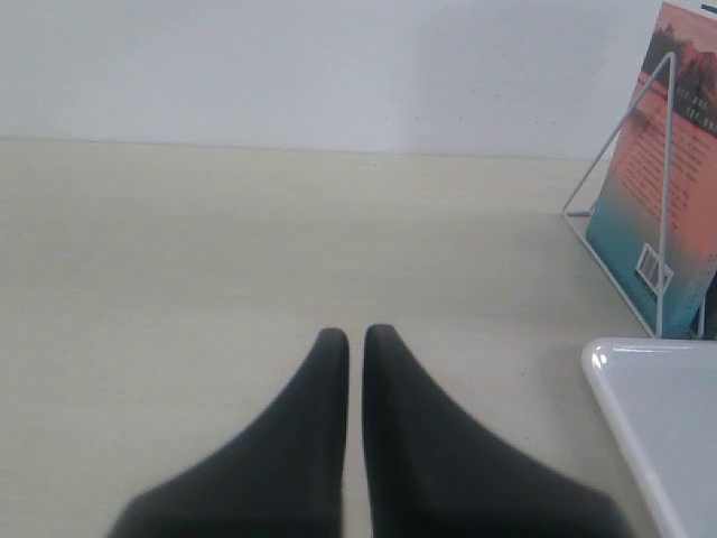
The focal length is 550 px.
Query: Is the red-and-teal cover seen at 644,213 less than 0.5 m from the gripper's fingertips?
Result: Yep.
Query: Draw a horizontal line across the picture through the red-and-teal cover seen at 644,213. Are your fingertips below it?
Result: Yep.
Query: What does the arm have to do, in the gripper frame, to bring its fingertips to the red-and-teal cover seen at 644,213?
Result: 0.227 m right, 0.061 m down, 0.322 m forward.
